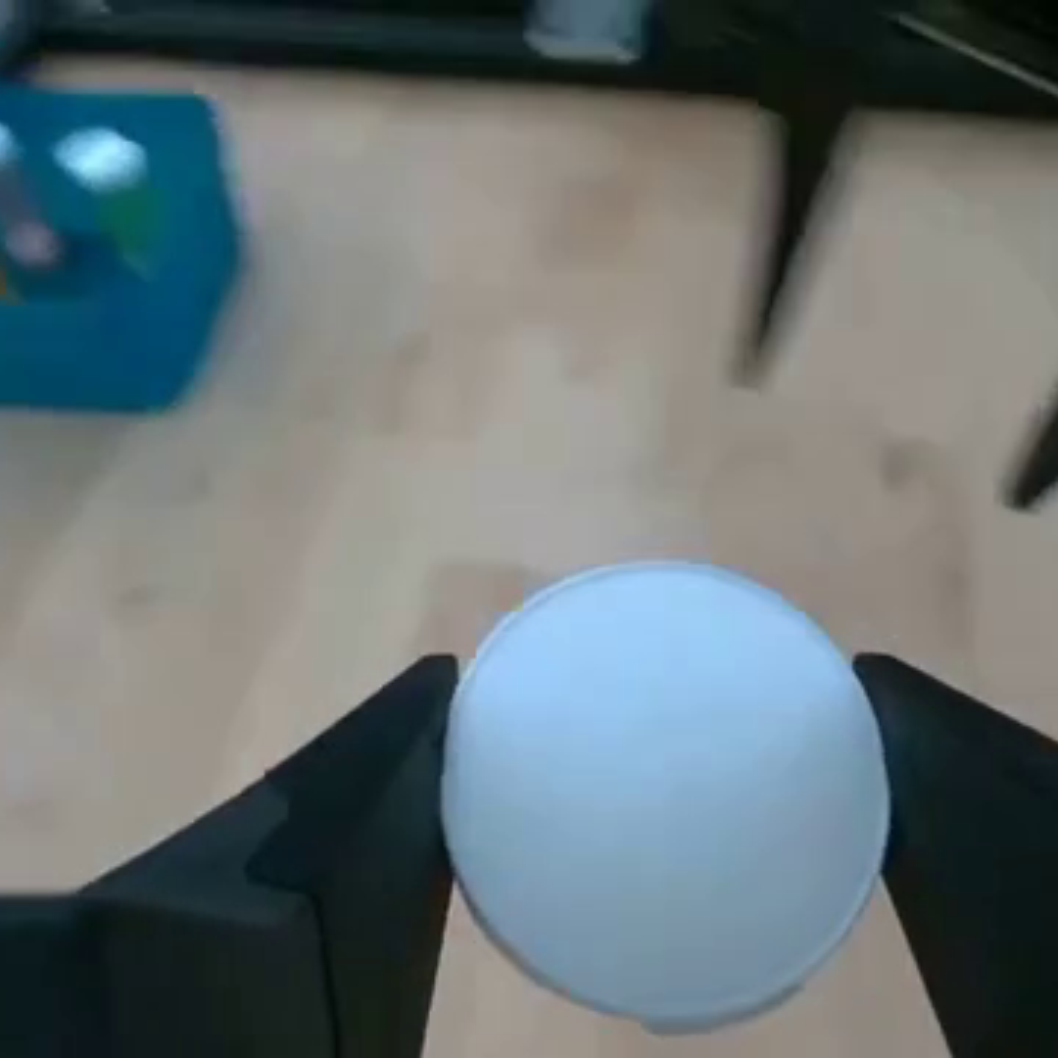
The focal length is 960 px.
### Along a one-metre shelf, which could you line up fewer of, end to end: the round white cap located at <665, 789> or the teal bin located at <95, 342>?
The teal bin.

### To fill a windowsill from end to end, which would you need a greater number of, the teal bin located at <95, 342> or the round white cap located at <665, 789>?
The round white cap.

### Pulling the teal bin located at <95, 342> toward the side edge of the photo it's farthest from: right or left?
Right.

